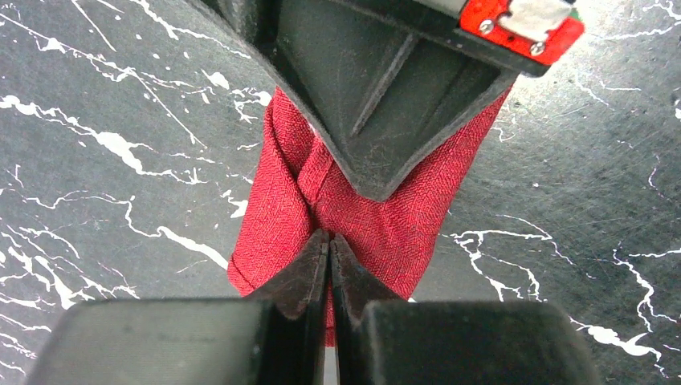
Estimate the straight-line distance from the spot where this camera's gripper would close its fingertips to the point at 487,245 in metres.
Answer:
0.073

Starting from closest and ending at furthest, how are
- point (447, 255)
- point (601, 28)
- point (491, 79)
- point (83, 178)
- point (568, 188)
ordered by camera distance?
point (491, 79) < point (601, 28) < point (568, 188) < point (447, 255) < point (83, 178)

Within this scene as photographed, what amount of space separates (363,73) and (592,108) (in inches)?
3.76

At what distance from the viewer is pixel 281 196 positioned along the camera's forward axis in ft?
0.478

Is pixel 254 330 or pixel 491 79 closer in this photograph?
pixel 254 330

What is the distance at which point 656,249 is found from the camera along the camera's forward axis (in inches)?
5.68

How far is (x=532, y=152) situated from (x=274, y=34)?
0.361 ft

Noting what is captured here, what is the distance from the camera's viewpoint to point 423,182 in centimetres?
13.6

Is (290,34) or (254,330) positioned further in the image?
(290,34)

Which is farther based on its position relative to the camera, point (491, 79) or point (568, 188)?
point (568, 188)

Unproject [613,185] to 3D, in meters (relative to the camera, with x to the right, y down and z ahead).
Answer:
(0.112, -0.004, 0.138)

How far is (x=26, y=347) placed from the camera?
0.260 meters

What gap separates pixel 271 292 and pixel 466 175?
0.335 feet

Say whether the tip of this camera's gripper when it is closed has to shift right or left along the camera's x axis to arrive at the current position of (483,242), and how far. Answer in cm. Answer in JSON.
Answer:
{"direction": "right", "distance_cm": 7.0}

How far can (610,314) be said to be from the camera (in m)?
0.160

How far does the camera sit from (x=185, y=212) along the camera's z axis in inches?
7.20

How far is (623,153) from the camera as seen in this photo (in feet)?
0.435

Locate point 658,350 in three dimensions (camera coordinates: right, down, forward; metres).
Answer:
(0.153, 0.073, 0.162)

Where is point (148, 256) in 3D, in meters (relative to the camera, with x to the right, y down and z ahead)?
(-0.108, 0.035, 0.200)

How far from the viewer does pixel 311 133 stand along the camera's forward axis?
13.8 centimetres

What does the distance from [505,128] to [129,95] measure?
0.168m

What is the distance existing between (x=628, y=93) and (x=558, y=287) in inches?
3.43

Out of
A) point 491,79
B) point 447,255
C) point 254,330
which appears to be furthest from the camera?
point 447,255

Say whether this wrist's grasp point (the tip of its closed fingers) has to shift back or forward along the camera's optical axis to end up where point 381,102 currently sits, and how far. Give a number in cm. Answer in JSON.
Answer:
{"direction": "back", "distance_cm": 4.9}

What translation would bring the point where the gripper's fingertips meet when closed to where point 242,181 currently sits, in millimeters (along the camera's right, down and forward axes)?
(-42, -25, 20)

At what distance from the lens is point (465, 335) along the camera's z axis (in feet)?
0.103

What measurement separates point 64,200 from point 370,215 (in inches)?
6.96
